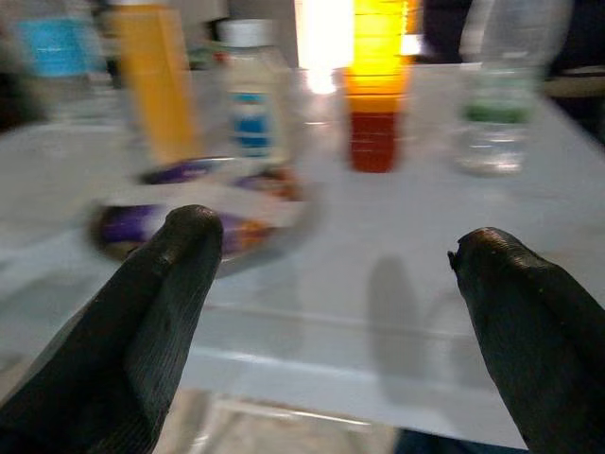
the surface at (343, 184) depth (from camera)	35.4 centimeters
the surface at (393, 395) depth (from camera)	17.8 centimeters
the surface at (491, 361) depth (from camera)	8.4 centimeters
the surface at (354, 226) depth (from camera)	29.0 centimeters
the surface at (411, 325) depth (from camera)	20.7 centimeters
the surface at (172, 252) depth (from camera)	7.7 centimeters
